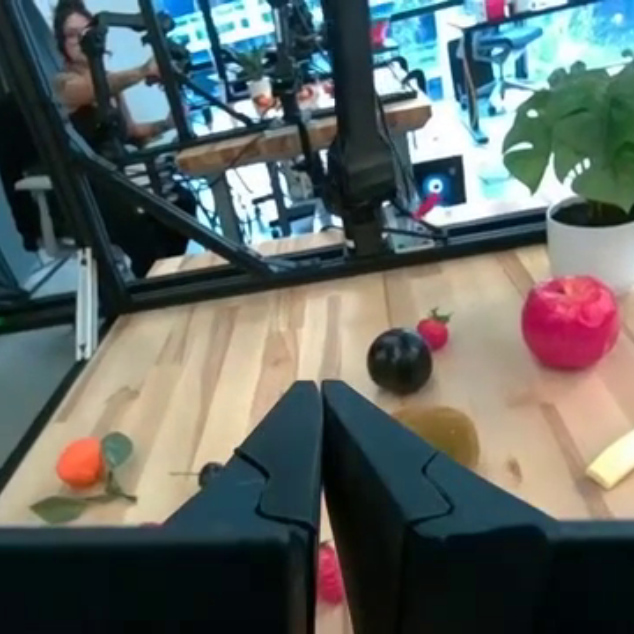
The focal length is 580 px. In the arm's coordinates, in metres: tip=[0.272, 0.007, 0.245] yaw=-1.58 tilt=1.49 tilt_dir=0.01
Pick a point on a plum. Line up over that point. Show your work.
Plum: pixel (398, 361)
Where the gripper would land: below the picture
Offset right in the picture ≈ 0.044 m
Offset up in the picture ≈ 0.345 m
Picture right, in the arm's axes = (cos(yaw), sin(yaw)) = (cos(-1.58), sin(-1.58)) = (-0.009, -1.000)
Picture up, in the arm's axes = (-sin(yaw), cos(yaw)) = (1.000, -0.009)
Move = offset right × picture right + offset up × picture up = 0.044 × (-0.009, -1.000) + 0.345 × (1.000, -0.009) = (0.345, -0.047) m
Goal = tip + move = (0.272, 0.007) + (0.345, -0.047) = (0.617, -0.040) m
Distance to move = √(0.345² + (-0.047)²) = 0.348 m
Already lined up (within 0.02 m)? 0.348 ≥ 0.02, so no
